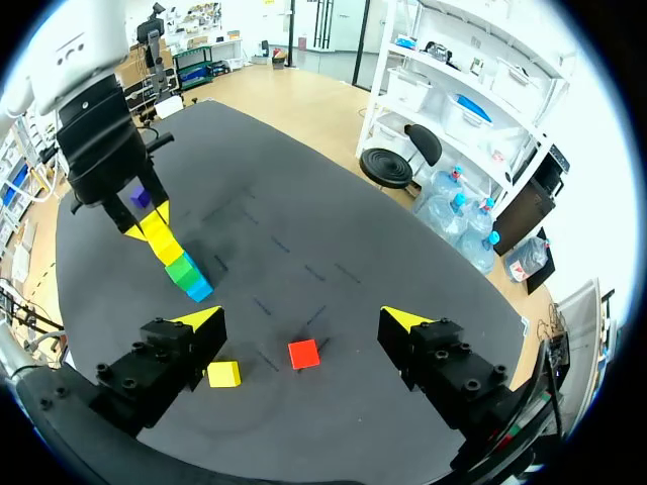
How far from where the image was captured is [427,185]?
3.650 feet

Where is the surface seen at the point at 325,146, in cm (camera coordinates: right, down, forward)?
(13.2, -76.2, 171.0)

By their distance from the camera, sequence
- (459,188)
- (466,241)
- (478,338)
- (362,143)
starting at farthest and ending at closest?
(362,143), (459,188), (466,241), (478,338)

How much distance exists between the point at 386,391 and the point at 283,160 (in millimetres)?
446

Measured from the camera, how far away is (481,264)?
0.786m

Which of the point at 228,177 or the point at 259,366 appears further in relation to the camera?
the point at 228,177

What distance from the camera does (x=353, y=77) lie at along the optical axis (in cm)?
263.4

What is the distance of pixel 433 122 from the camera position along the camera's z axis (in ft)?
3.381

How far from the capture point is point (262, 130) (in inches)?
19.13

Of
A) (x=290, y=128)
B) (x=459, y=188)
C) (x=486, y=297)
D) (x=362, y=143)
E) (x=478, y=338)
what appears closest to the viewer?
(x=478, y=338)

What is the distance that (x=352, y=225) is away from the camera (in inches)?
13.60

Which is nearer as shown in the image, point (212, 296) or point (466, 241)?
point (212, 296)

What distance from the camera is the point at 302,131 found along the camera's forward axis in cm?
180.2

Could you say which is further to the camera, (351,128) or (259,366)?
(351,128)

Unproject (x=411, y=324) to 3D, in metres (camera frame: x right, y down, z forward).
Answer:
(0.044, 0.039, 0.079)

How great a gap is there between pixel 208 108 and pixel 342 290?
27.21 inches

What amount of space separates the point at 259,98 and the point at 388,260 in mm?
2663

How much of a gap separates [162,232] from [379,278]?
0.977 ft

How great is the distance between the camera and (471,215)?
0.881 m

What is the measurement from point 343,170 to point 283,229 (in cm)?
18.9

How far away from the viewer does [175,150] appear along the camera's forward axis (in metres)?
0.435

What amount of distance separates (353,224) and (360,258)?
2.40 inches

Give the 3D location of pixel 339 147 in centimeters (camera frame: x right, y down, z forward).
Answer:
(25.4, -76.0, 172.0)
